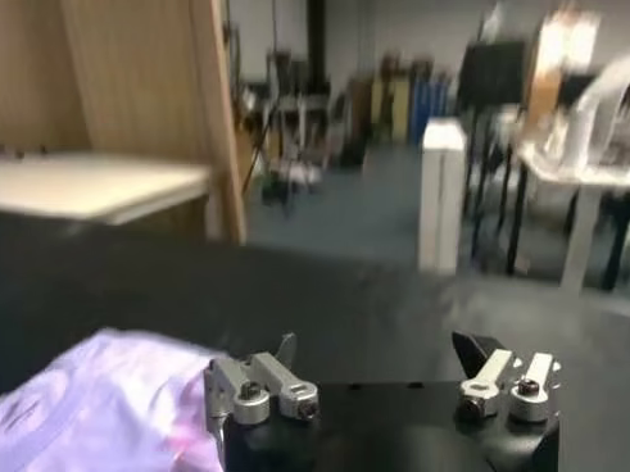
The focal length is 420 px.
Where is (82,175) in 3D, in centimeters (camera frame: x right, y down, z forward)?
(-67.6, -17.8, 130.4)

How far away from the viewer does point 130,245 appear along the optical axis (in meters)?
0.715

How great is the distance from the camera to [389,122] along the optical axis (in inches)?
255.04

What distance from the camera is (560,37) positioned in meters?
6.087

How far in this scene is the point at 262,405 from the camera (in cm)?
14.1

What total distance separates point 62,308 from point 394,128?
6422mm

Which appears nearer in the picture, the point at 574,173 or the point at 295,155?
the point at 574,173

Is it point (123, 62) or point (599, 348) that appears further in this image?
point (123, 62)

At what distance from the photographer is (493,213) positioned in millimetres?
3446

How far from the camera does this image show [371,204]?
12.551 feet

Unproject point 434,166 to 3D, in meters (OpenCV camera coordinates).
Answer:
(0.336, -0.196, 1.162)

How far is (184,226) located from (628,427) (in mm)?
1303

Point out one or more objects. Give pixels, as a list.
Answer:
- shirt (85,398)

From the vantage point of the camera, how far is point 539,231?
117.66 inches

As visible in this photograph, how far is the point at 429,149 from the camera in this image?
115.3cm

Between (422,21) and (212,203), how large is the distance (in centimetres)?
592.7

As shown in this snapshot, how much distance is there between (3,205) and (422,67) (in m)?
6.305

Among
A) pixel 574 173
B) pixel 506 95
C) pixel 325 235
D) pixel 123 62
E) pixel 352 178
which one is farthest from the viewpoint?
pixel 352 178
